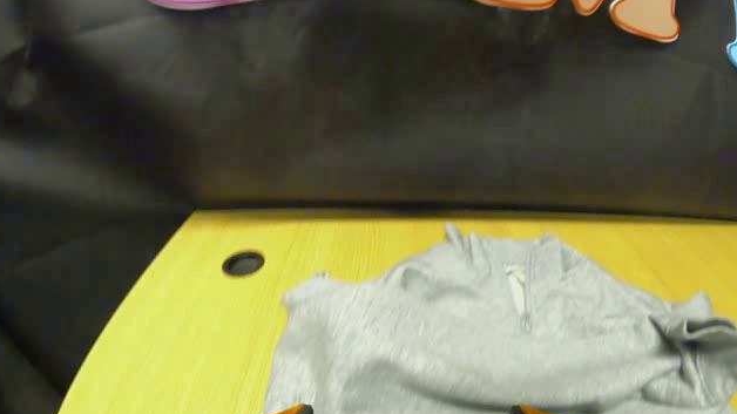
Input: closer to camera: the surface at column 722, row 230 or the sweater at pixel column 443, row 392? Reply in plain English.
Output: Of the surface at column 722, row 230 and the sweater at pixel column 443, row 392, the lower depth value goes to the sweater at pixel column 443, row 392.
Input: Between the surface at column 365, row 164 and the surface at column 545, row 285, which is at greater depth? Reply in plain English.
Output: Looking at the surface at column 365, row 164 and the surface at column 545, row 285, the one further back is the surface at column 365, row 164.
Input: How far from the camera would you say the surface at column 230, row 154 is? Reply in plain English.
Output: From the viewpoint of this photo, the surface at column 230, row 154 is 0.471 metres away.
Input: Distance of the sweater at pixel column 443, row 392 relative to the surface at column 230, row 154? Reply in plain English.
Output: The surface at column 230, row 154 and the sweater at pixel column 443, row 392 sit about 0.411 metres from each other.
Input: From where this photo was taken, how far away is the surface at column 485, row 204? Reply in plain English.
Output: In camera coordinates, the surface at column 485, row 204 has a depth of 0.522 metres.
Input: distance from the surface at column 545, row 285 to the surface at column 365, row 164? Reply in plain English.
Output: The distance of the surface at column 545, row 285 from the surface at column 365, row 164 is about 0.273 metres.
